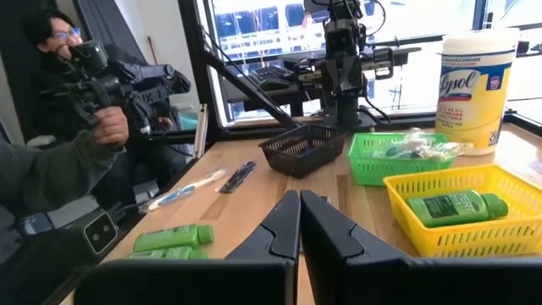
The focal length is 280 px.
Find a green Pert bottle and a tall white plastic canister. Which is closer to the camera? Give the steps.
Green Pert bottle: at (179, 252), depth ~ 32.5 cm
Tall white plastic canister: at (478, 51), depth ~ 44.0 cm
Compare the depths: 32.5 < 44.0
Closer: green Pert bottle
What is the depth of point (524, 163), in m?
0.46
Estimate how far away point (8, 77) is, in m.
1.99
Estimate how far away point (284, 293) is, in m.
0.04
